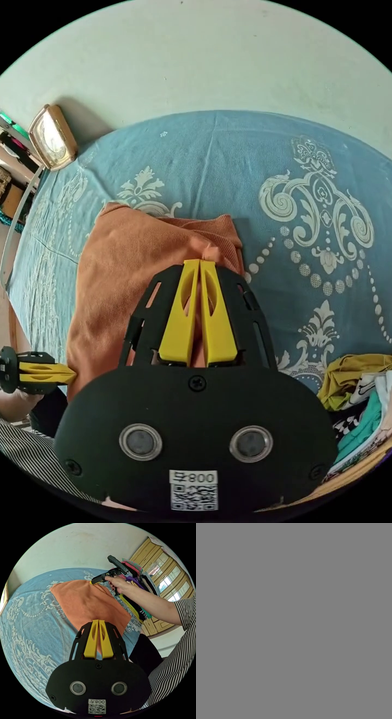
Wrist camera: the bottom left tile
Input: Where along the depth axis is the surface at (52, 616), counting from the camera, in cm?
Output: 26.3
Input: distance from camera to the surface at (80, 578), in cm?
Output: 51.0
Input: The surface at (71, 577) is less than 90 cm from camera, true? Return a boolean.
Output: true
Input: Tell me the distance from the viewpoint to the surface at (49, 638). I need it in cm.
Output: 21.9
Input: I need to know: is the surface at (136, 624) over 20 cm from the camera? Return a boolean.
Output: true
